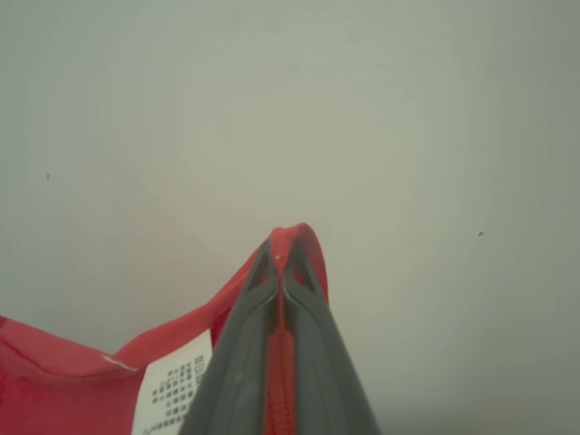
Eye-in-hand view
| range to the point at <370, 284> | 47 cm. |
| measured depth of the point at <31, 243> | 55 cm. |
| depth to the point at <365, 212> | 46 cm. |
